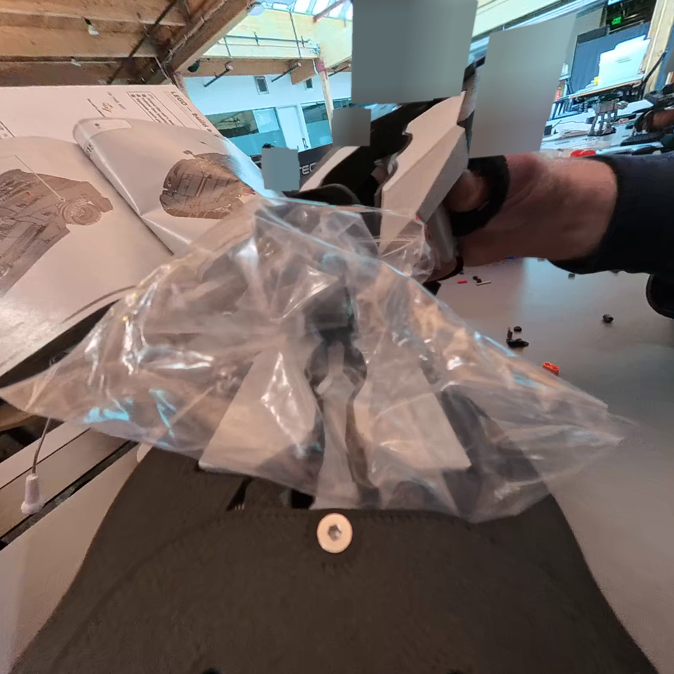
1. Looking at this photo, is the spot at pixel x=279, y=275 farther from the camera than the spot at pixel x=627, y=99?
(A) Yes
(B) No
(B) No
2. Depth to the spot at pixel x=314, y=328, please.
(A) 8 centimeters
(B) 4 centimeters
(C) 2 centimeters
(A) 8 centimeters
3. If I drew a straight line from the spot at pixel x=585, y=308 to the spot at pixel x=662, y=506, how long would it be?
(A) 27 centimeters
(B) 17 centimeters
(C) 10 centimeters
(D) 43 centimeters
(A) 27 centimeters
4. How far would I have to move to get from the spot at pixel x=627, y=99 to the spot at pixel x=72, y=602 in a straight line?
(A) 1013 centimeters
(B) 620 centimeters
(B) 620 centimeters
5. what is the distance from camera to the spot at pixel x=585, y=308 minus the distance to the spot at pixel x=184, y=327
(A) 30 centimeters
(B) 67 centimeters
(A) 30 centimeters
